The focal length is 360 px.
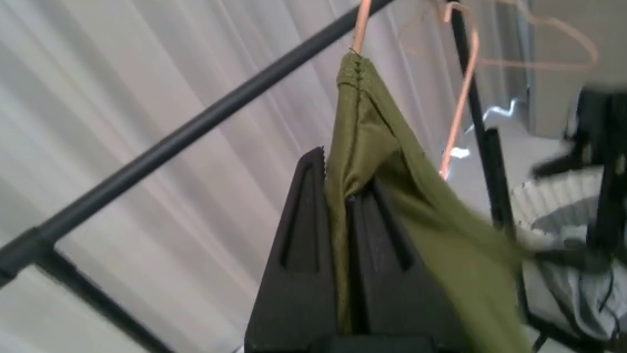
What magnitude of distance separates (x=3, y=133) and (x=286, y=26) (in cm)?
84.3

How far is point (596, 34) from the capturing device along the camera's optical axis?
4.497 ft

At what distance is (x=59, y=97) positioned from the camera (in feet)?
2.806

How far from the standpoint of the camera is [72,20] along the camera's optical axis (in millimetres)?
830

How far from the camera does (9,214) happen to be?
34.03 inches

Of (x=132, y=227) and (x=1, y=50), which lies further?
(x=132, y=227)

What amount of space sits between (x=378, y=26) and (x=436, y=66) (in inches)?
15.38

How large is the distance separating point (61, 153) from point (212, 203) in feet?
1.561

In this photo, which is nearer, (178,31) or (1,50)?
(1,50)

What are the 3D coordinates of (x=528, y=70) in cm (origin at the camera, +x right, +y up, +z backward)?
(97.0, 47.8, -164.2)

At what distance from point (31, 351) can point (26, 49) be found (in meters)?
0.829

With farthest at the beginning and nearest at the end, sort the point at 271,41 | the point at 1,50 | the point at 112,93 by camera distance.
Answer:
the point at 271,41 > the point at 112,93 > the point at 1,50

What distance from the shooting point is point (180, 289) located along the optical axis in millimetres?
1254

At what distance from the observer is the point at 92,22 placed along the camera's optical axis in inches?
33.71

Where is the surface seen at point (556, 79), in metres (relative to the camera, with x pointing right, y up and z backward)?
(1.038, 0.415, -1.559)

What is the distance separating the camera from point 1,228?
864 millimetres

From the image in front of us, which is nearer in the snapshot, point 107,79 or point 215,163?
point 107,79

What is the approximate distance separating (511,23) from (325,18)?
0.983 meters

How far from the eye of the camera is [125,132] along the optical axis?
981mm

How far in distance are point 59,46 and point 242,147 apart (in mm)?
585

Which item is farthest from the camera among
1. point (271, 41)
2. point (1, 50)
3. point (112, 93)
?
point (271, 41)

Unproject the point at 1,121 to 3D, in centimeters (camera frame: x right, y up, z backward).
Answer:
(-72.6, 12.8, -79.9)

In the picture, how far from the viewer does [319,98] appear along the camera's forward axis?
1.344 m
